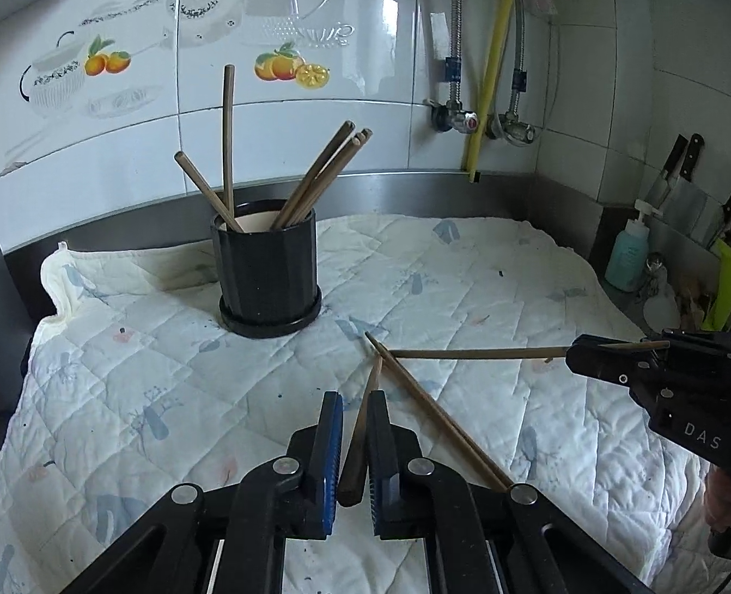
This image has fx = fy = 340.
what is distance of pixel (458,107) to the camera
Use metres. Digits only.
0.435

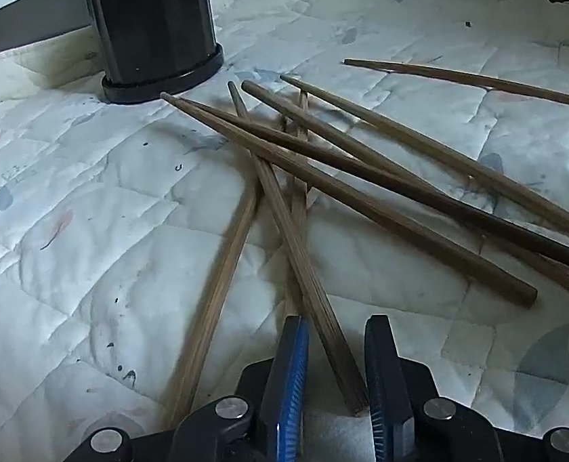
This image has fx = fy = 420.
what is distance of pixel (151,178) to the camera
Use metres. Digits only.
0.223

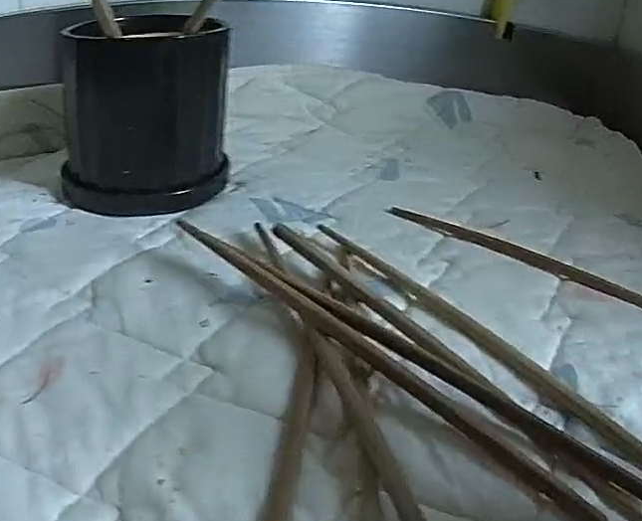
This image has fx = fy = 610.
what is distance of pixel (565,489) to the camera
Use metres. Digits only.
0.200

